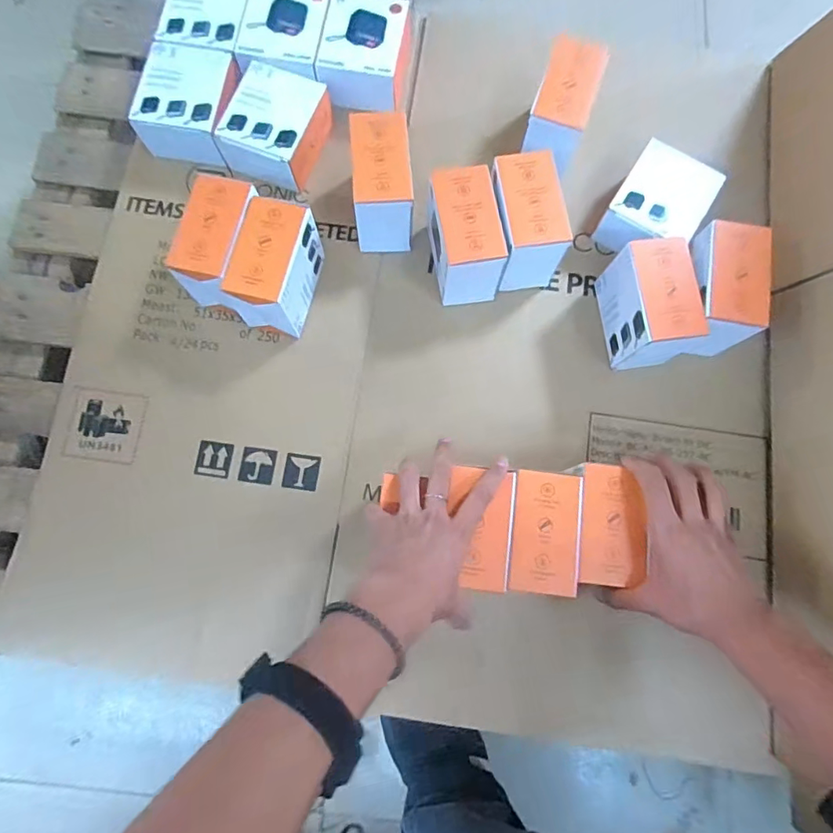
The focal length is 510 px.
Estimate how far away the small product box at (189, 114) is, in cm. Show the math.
Edge pixels: (191, 46), (174, 160)
Real size: about 14.1 cm
Size in the image = sqrt((191 - 174)^2 + (160 - 46)^2) = 115 px
Distance from the camera = focal length * real size / size in the image = 510 * 14.1 / 115 = 62.5 cm
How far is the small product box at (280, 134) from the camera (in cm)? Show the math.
Edge pixels: (292, 73), (254, 180)
Real size: about 13.8 cm
Size in the image = sqrt((292 - 254)^2 + (180 - 73)^2) = 114 px
Distance from the camera = focal length * real size / size in the image = 510 * 13.8 / 114 = 61.7 cm
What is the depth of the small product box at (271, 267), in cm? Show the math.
Edge pixels: (294, 203), (255, 327)
Real size: about 14.4 cm
Size in the image = sqrt((294 - 255)^2 + (327 - 203)^2) = 130 px
Distance from the camera = focal length * real size / size in the image = 510 * 14.4 / 130 = 56.5 cm
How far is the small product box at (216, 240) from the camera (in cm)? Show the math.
Edge pixels: (235, 179), (202, 307)
Real size: about 14.7 cm
Size in the image = sqrt((235 - 202)^2 + (307 - 179)^2) = 132 px
Distance from the camera = focal length * real size / size in the image = 510 * 14.7 / 132 = 56.8 cm
